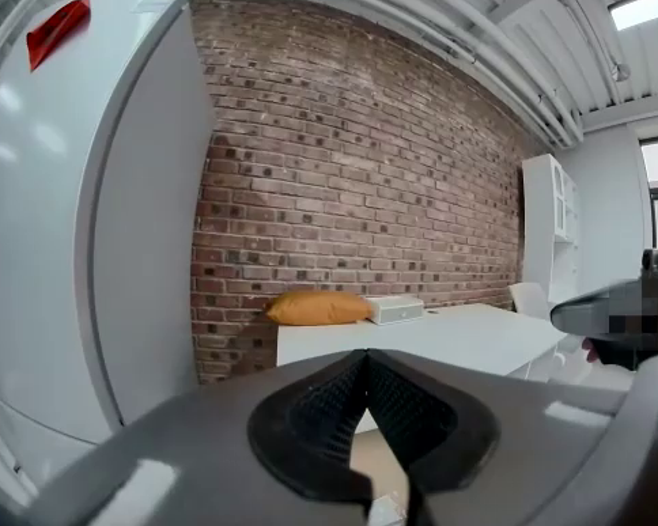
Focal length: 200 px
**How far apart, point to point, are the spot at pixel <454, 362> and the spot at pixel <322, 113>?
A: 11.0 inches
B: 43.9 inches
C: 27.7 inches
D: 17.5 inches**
B

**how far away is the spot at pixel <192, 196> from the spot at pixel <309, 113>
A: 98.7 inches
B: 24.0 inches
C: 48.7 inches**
B

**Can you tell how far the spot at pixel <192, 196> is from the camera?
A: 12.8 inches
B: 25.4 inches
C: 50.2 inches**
B

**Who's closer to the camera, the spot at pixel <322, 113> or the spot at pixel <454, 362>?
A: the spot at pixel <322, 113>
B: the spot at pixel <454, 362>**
B

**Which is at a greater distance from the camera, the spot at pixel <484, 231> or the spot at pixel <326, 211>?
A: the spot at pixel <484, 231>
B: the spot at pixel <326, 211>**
A

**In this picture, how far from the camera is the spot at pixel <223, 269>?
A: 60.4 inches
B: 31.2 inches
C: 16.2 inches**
B

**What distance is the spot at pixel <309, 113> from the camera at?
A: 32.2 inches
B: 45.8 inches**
A

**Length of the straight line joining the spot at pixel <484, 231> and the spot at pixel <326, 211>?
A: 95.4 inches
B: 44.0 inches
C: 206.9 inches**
B

